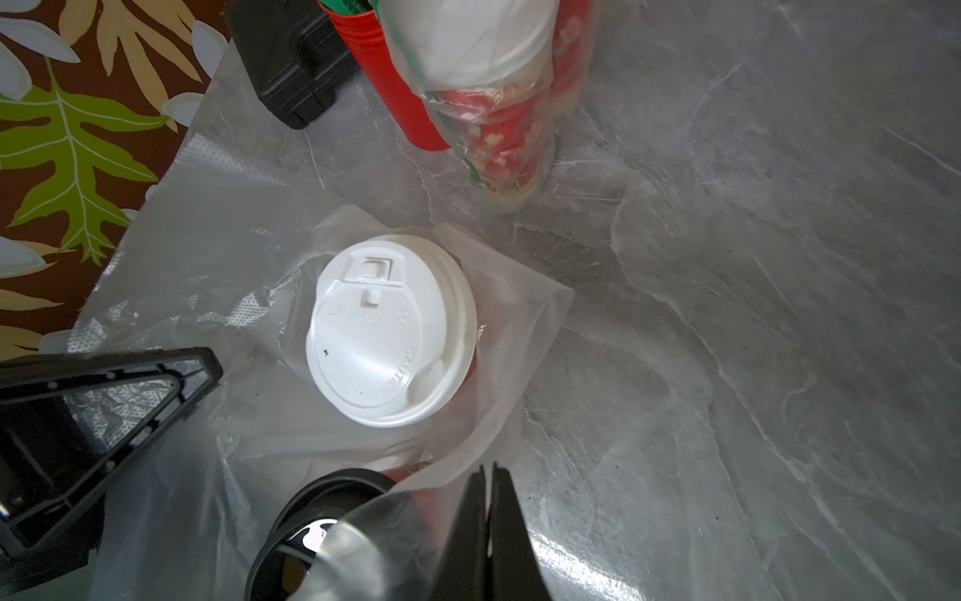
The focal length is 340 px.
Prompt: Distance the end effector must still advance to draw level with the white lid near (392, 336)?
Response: 2.6 in.

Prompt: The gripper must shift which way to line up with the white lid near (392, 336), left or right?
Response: Going by the photo, left.

